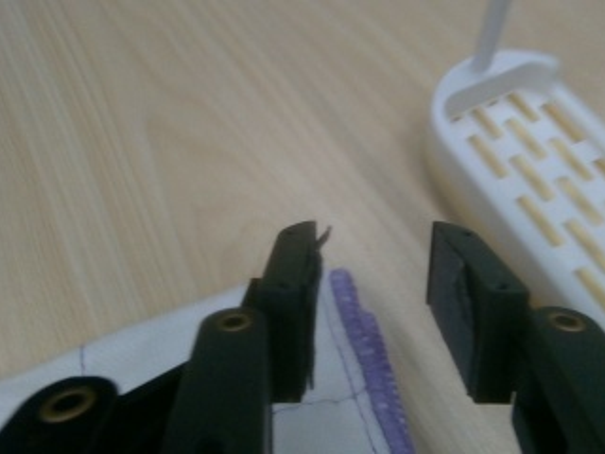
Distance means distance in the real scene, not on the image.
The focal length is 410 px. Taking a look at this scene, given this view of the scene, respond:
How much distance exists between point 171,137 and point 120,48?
2.69 inches

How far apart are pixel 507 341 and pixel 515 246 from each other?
6.8 cm

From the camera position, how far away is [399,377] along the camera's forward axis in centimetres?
13.3

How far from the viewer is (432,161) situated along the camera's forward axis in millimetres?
157

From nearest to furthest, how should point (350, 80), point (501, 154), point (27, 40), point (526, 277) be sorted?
point (526, 277) < point (501, 154) < point (350, 80) < point (27, 40)

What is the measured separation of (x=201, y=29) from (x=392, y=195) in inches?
5.40

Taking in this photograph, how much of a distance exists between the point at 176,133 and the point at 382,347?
5.03 inches

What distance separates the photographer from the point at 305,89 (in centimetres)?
19.2

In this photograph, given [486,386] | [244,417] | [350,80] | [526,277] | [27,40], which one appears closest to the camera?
[244,417]

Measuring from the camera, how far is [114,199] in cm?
17.6

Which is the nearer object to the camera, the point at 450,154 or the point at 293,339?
the point at 293,339

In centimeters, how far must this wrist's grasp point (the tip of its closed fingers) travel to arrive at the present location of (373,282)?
4.0

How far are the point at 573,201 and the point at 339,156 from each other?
0.091 m

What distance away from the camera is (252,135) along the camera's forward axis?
183mm

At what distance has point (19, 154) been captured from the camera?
192mm

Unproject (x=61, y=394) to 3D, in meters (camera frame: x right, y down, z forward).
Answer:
(-0.034, 0.024, 0.060)

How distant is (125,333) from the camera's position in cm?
15.0

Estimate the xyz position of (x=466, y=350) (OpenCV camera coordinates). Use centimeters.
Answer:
(3.2, 2.4, 7.8)

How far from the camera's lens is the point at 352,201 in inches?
6.43

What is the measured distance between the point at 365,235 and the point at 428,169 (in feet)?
0.126

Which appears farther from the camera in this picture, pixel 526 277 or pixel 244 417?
pixel 526 277

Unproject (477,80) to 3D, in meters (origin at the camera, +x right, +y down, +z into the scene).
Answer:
(0.067, -0.056, 0.152)

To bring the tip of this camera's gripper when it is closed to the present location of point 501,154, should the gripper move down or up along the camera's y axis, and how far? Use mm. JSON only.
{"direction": "up", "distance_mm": 34}

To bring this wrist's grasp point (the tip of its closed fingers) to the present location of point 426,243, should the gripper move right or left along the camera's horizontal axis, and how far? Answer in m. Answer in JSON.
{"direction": "right", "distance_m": 0.029}

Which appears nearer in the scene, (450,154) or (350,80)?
(450,154)

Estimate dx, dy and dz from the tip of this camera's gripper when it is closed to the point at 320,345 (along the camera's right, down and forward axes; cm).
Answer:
(-1.2, 3.1, 2.0)

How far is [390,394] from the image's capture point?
0.421 ft
